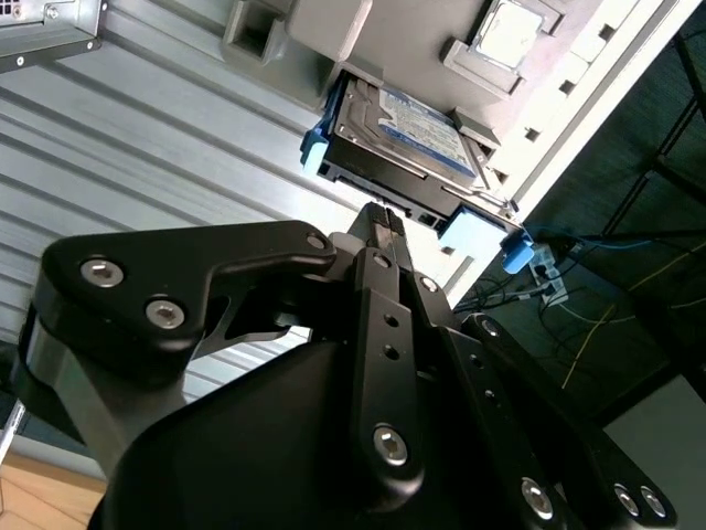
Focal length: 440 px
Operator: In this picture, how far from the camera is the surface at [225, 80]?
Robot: 32.8 centimeters.
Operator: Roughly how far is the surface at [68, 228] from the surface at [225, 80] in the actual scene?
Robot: 21.6 centimeters.
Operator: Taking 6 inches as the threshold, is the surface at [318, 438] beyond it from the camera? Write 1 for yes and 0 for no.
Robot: 0
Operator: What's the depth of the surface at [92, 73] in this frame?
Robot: 33.0 centimeters.
